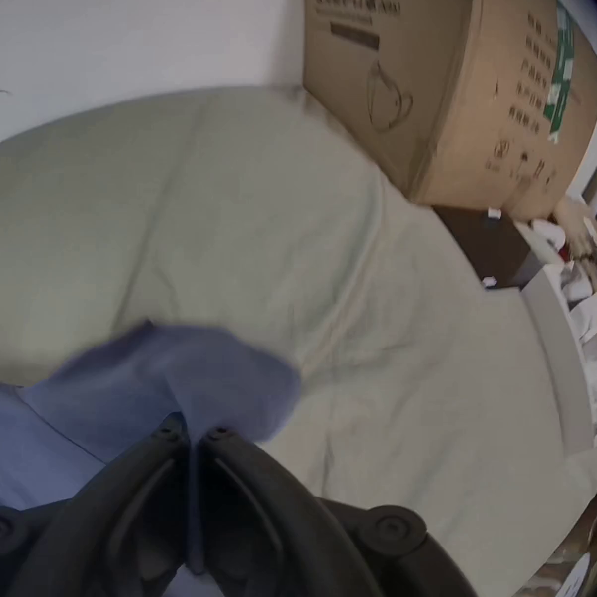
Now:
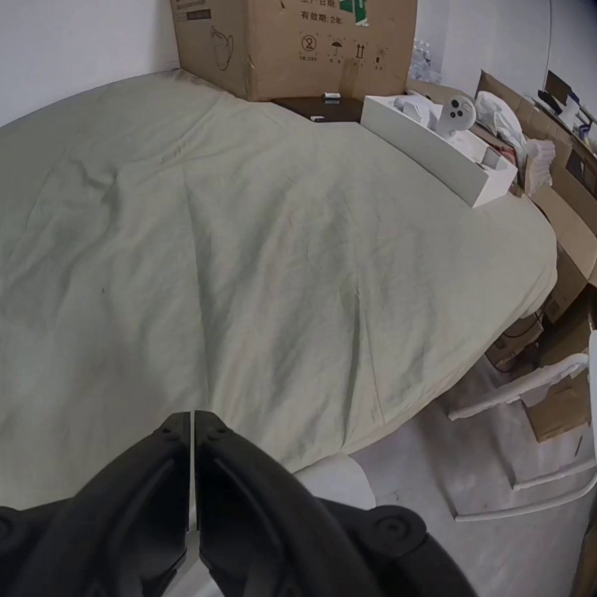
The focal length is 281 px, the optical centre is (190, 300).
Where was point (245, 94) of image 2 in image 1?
[405, 186]
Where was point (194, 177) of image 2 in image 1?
[346, 420]
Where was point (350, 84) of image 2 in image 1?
[513, 203]
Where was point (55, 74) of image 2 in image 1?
[147, 61]
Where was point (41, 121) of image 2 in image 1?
[121, 129]
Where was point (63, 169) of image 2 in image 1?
[144, 285]
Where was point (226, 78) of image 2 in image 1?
[380, 144]
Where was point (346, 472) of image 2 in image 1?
out of view
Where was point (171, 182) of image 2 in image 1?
[313, 423]
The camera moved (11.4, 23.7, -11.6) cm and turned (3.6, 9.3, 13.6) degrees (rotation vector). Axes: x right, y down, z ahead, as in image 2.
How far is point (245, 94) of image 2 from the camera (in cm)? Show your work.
Same point in image 1: (405, 186)
Lens distortion: too large to triangulate
Depth ≈ 51.5 cm
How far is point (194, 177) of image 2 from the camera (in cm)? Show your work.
Same point in image 1: (346, 420)
Lens distortion: too large to triangulate
Depth ≈ 33.0 cm
